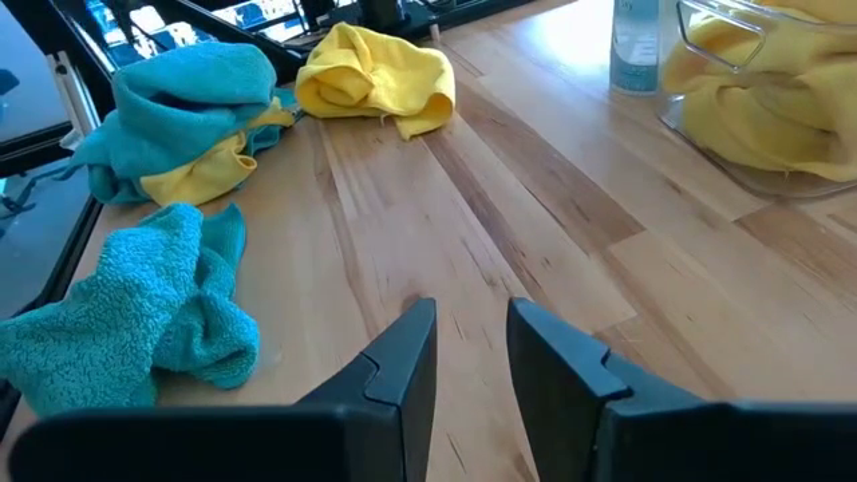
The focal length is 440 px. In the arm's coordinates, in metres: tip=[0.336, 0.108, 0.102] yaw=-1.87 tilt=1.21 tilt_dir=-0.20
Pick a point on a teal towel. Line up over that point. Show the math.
Teal towel: at (192, 93)
Spot straight below the gripper: (524, 479)
Error right in the picture ≈ -0.229 m
Error up in the picture ≈ 0.283 m
Picture right, in the arm's axes = (cos(yaw), sin(yaw)) = (cos(-1.87), sin(-1.87)) = (-0.295, -0.956)
Picture up, in the arm's axes = (-sin(yaw), cos(yaw)) = (0.956, -0.295)
Move = error right * picture right + error up * picture up = -0.229 * (-0.295, -0.956) + 0.283 * (0.956, -0.295) = (0.338, 0.135) m
Target = tip + move = (0.336, 0.108) + (0.338, 0.135) = (0.674, 0.243) m
Distance to move = sqrt(0.338^2 + 0.135^2) = 0.364 m
Already lined up (within 0.02 m)? 0.364 >= 0.02, so no
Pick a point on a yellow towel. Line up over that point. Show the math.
Yellow towel: at (367, 75)
Spot straight below the gripper: (524, 479)
Error right in the picture ≈ -0.098 m
Error up in the picture ≈ 0.356 m
Picture right, in the arm's axes = (cos(yaw), sin(yaw)) = (cos(-1.87), sin(-1.87)) = (-0.295, -0.956)
Picture up, in the arm's axes = (-sin(yaw), cos(yaw)) = (0.956, -0.295)
Move = error right * picture right + error up * picture up = -0.098 * (-0.295, -0.956) + 0.356 * (0.956, -0.295) = (0.369, -0.011) m
Target = tip + move = (0.336, 0.108) + (0.369, -0.011) = (0.705, 0.097) m
Distance to move = sqrt(0.369^2 + (-0.011)^2) = 0.369 m
Already lined up (within 0.02 m)? 0.369 >= 0.02, so no
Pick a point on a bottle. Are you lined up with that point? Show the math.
Bottle: at (644, 71)
Spot straight below the gripper: (524, 479)
Error right in the picture ≈ 0.147 m
Error up in the picture ≈ 0.303 m
Picture right, in the arm's axes = (cos(yaw), sin(yaw)) = (cos(-1.87), sin(-1.87)) = (-0.295, -0.956)
Picture up, in the arm's axes = (-sin(yaw), cos(yaw)) = (0.956, -0.295)
Move = error right * picture right + error up * picture up = 0.147 * (-0.295, -0.956) + 0.303 * (0.956, -0.295) = (0.246, -0.230) m
Target = tip + move = (0.336, 0.108) + (0.246, -0.230) = (0.582, -0.122) m
Distance to move = sqrt(0.246^2 + (-0.230)^2) = 0.337 m
Lined up (within 0.02 m)? 0.337 >= 0.02, so no
